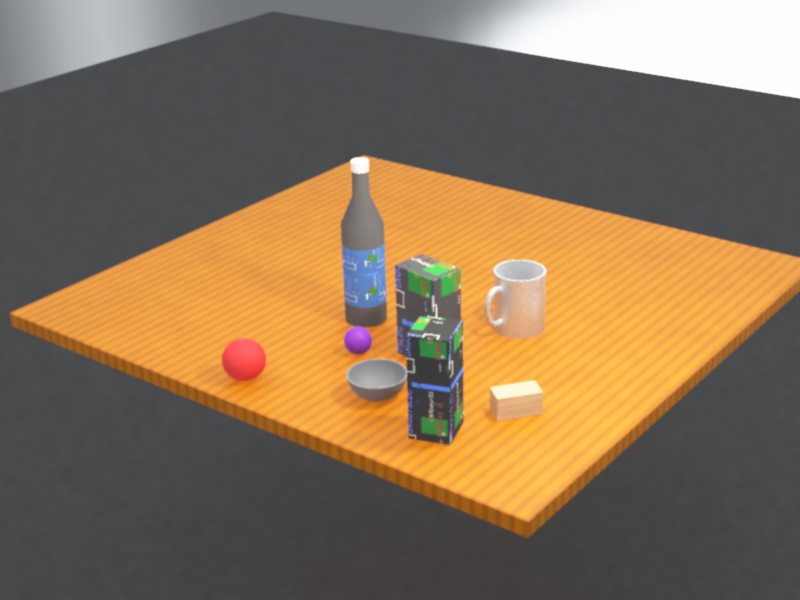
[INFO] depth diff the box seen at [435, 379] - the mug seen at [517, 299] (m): -0.31
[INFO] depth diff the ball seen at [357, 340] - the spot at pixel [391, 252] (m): -0.42
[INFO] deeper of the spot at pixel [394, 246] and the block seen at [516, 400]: spot at pixel [394, 246]
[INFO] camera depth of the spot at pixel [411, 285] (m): 2.13
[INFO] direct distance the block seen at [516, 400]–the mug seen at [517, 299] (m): 0.27
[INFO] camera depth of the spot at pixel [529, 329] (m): 2.24
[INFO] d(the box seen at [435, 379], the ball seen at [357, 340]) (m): 0.31
